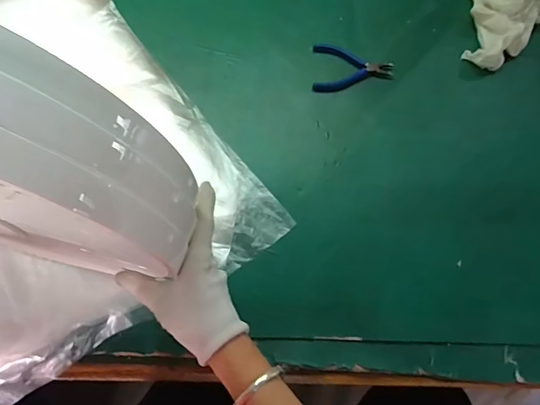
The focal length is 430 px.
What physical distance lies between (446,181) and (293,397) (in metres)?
0.34

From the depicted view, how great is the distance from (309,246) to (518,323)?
0.803ft

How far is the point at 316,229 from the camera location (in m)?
0.53

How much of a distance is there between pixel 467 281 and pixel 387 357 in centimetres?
12.9

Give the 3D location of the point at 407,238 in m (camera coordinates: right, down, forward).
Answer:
(0.166, 0.044, 0.533)

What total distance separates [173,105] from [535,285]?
484 mm

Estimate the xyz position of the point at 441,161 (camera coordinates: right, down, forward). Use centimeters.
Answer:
(22.0, -5.2, 56.8)

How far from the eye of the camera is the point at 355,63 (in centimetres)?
62.2

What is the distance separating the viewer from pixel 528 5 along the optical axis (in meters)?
0.64

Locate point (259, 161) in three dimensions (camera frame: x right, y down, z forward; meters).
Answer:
(-0.015, -0.053, 0.563)

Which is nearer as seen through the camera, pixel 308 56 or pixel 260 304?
pixel 260 304

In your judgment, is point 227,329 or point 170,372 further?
point 170,372

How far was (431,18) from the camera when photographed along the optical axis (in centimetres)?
66.0

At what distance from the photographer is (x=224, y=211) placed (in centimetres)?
52.1

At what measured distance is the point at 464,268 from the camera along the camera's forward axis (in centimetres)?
51.3

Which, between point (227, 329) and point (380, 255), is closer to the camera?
point (227, 329)

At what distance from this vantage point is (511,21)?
0.62 metres

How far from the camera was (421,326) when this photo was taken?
48.9 cm

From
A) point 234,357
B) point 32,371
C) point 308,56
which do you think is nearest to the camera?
point 234,357

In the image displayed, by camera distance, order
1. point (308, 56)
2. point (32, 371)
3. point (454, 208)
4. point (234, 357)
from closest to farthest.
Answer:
point (234, 357) < point (32, 371) < point (454, 208) < point (308, 56)

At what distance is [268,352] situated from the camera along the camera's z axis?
1.557 feet

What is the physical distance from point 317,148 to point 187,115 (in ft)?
0.58

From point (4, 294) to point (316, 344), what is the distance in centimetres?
34.7
